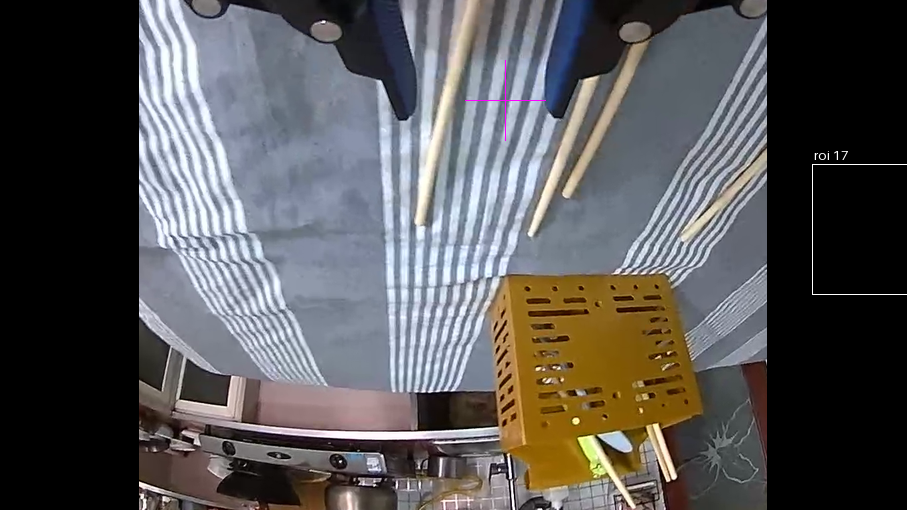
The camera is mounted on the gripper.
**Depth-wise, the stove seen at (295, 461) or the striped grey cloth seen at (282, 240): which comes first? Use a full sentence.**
In the depth comparison of the stove seen at (295, 461) and the striped grey cloth seen at (282, 240), the closer one is the striped grey cloth.

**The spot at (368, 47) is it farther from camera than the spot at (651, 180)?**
nope

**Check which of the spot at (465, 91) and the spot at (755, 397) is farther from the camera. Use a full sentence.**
In this photo, of the spot at (465, 91) and the spot at (755, 397), the more distant one is the spot at (755, 397).

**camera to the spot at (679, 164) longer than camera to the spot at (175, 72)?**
yep

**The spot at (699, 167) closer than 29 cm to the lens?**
yep

